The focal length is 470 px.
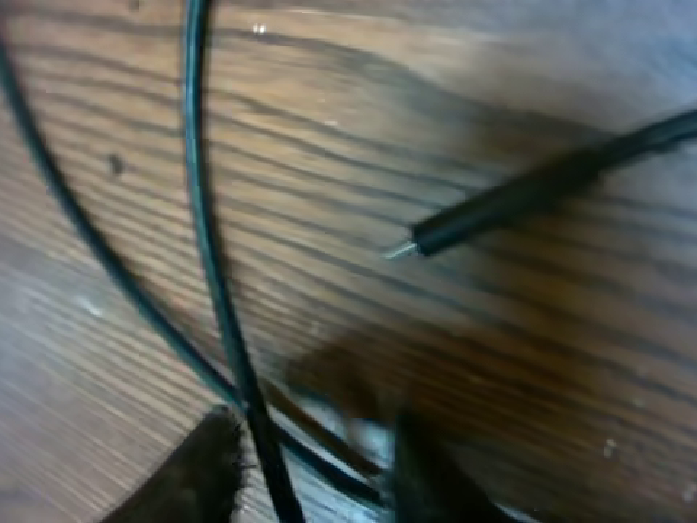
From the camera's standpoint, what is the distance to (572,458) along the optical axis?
8.9 centimetres

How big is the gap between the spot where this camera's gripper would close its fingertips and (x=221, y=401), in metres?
0.037

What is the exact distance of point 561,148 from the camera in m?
0.082

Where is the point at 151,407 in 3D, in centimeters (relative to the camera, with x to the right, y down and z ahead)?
(-5.6, 4.1, 13.0)

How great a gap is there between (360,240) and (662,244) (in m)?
0.052

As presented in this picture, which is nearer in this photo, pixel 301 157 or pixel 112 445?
pixel 301 157

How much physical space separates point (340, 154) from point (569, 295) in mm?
51

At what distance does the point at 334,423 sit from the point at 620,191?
73mm

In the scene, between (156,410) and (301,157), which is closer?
(301,157)

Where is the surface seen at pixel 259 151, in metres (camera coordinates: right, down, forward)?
(-0.020, -0.025, 0.104)

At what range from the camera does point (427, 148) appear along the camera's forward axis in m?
0.090

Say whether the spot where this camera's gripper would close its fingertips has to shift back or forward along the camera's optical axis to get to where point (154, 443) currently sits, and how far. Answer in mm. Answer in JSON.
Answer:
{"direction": "forward", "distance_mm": 37}

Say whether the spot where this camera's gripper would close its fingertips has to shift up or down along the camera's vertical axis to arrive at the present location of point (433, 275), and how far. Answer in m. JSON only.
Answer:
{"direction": "up", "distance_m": 0.032}

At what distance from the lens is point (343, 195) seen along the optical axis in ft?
0.322

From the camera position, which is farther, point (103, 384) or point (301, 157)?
point (103, 384)

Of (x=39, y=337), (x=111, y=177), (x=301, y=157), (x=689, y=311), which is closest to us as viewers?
(x=689, y=311)

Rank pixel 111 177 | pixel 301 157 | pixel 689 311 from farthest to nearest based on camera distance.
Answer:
pixel 111 177, pixel 301 157, pixel 689 311

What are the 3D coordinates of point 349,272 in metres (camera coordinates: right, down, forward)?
(0.000, 0.002, 0.100)

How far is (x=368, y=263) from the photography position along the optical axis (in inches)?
3.88

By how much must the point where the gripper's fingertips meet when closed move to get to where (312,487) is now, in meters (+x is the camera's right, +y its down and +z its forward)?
(-0.003, 0.020, 0.017)

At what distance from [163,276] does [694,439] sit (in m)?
0.116

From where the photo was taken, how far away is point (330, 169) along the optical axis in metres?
0.099

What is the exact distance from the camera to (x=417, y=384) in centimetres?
9.8

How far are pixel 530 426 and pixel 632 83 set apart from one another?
2.43 inches

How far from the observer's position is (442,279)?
0.093 meters

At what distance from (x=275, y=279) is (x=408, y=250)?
0.106 feet

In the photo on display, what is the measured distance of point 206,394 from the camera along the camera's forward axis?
0.121m
